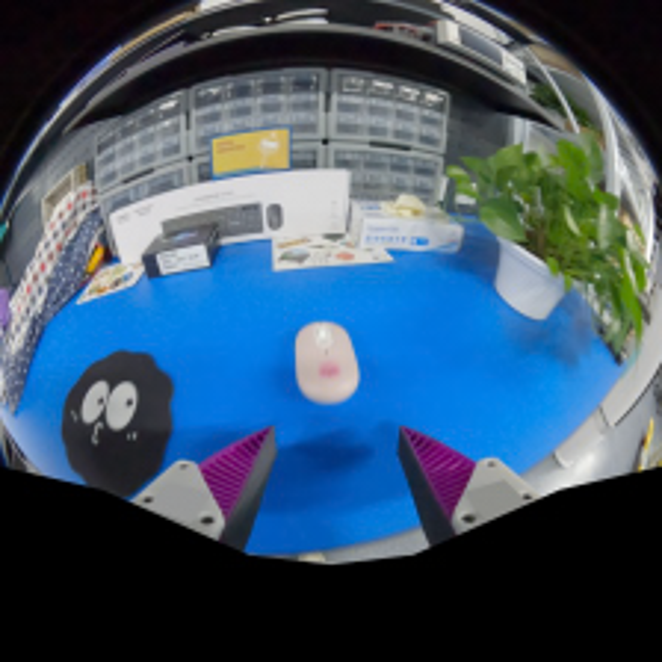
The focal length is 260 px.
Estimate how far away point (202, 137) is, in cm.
36.4
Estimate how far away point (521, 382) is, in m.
0.252
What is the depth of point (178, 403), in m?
0.227
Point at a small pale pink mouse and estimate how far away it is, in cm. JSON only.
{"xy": [326, 367], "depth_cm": 22.7}
